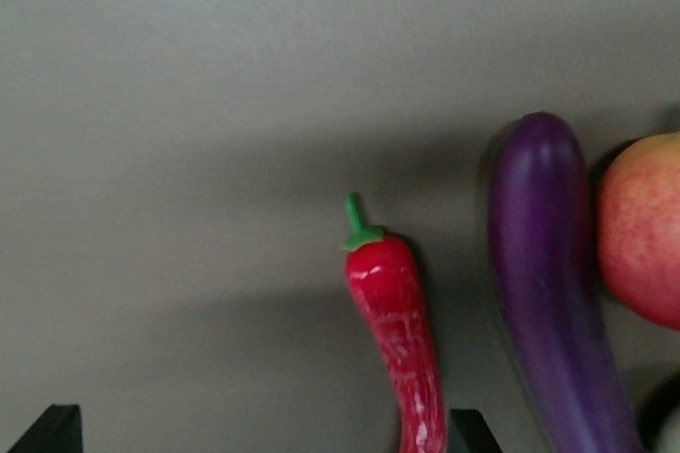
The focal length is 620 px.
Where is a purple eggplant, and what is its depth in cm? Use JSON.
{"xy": [541, 220], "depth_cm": 23.7}
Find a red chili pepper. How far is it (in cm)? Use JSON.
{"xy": [384, 282], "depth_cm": 25.7}
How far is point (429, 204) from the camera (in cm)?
27.2
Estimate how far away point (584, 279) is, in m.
0.246
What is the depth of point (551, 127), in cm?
23.2
